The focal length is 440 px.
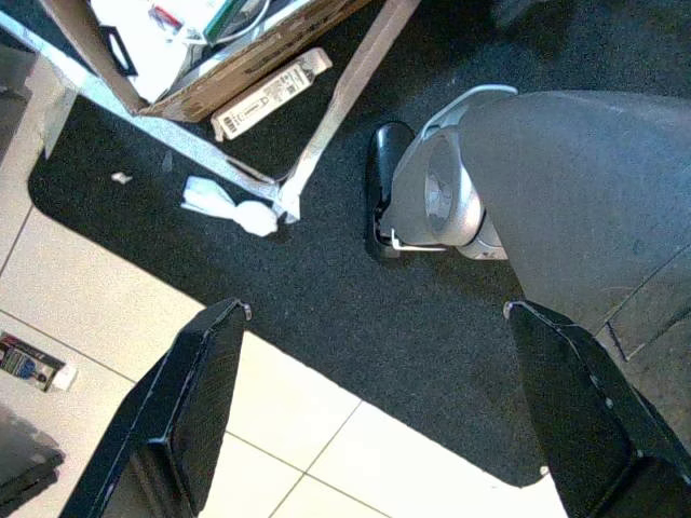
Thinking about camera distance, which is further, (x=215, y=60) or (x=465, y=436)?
(x=465, y=436)

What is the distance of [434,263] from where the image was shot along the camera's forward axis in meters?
0.656

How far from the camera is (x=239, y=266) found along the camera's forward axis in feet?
2.124

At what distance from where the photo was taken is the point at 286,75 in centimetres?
54.6

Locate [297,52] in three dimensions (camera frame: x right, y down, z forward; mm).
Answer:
(-72, -260, 547)

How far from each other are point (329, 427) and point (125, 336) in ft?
1.188

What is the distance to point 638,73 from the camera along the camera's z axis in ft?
1.954

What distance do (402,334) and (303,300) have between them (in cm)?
16.3

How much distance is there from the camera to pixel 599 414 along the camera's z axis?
73 millimetres

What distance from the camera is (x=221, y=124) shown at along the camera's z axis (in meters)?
0.564

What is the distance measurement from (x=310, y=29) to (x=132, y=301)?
0.470 metres

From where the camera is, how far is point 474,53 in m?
0.573

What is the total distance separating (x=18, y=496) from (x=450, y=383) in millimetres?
701

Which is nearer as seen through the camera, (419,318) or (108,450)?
(108,450)

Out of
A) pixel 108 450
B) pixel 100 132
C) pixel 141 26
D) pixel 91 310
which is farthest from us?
pixel 91 310

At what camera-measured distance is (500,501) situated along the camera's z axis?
0.792 metres

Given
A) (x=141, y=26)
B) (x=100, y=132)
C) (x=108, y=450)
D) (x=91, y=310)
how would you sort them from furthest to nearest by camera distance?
(x=91, y=310) → (x=100, y=132) → (x=141, y=26) → (x=108, y=450)

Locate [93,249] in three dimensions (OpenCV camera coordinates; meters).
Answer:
(-0.387, -0.013, 0.641)

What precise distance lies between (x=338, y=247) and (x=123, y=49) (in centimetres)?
35.5

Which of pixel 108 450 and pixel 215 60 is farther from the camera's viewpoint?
pixel 215 60

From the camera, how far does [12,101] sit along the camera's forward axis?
1.796ft

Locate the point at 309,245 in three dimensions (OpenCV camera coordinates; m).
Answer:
(-0.066, -0.019, 0.642)

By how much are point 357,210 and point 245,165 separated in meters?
0.169
